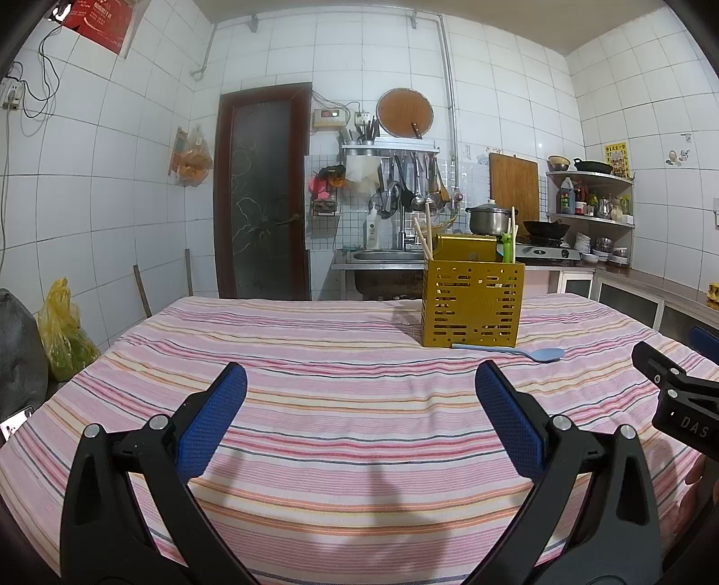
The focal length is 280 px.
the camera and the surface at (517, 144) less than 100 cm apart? Nope.
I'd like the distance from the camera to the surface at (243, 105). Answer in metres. Looks like 1.458 m.
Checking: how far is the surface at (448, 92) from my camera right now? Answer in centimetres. Roughly 149.4 cm.
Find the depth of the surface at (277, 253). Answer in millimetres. Looks like 1718 mm.
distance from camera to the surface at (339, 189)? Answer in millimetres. Its depth is about 1612 mm.
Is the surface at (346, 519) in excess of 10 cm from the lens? Yep.
